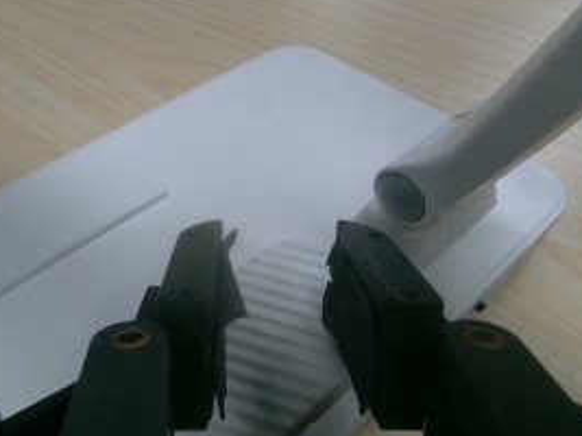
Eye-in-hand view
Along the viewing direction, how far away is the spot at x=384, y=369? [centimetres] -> approximately 7.4 centimetres
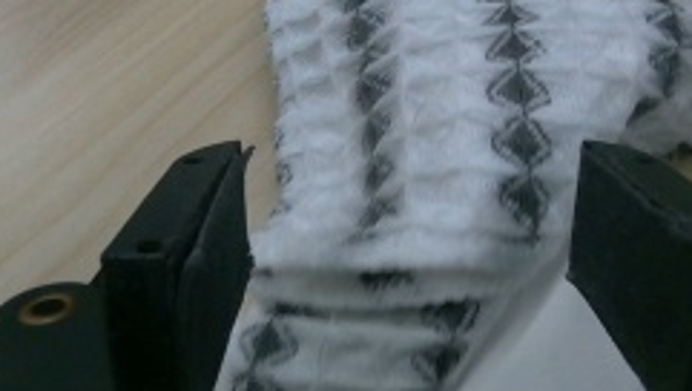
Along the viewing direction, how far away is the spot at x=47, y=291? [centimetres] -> approximately 7.4 centimetres
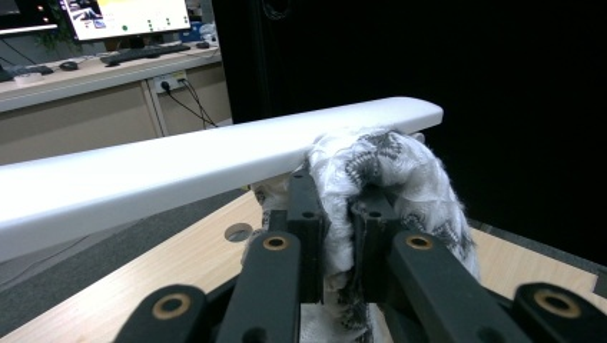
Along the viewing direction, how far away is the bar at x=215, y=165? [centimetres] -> approximately 9.9 centimetres
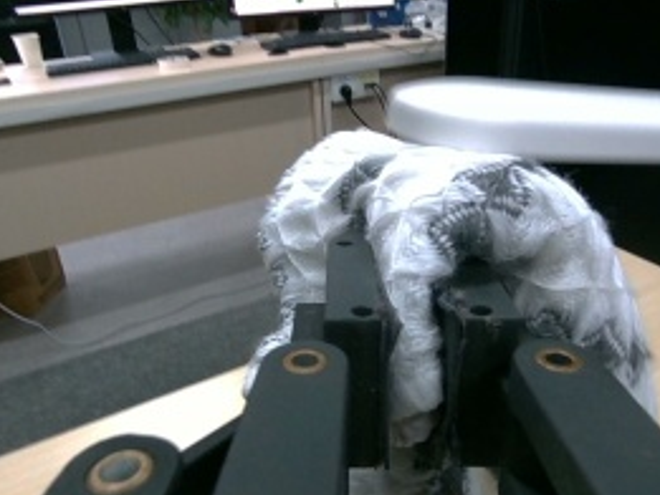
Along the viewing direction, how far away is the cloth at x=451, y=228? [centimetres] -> approximately 8.9 centimetres
